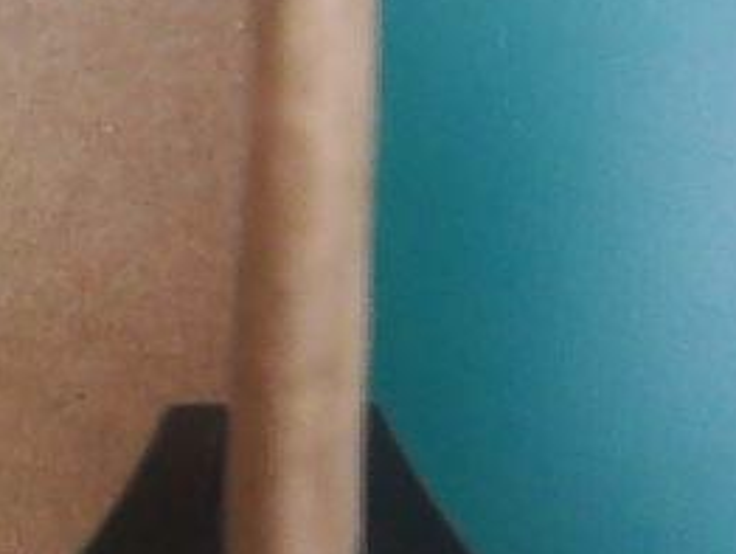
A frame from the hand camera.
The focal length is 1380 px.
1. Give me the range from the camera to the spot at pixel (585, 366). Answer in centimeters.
30 centimeters.
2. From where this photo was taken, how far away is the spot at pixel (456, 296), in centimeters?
31 centimeters.
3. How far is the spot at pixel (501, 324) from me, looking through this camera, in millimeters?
307 millimeters.
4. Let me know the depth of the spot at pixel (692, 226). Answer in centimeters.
30 centimeters.
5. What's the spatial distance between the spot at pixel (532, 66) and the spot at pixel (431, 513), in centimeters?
22 centimeters.
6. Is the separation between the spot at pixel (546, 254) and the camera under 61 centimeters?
Yes.
